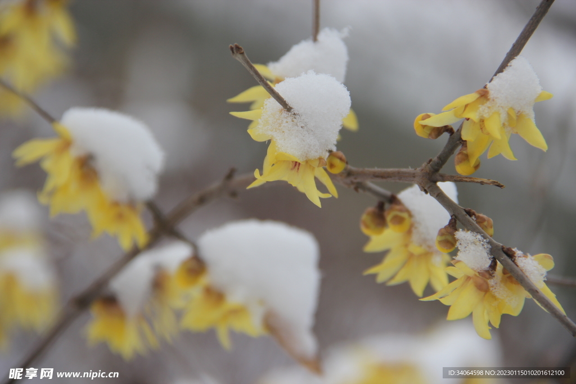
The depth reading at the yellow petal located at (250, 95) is 11 centimeters.
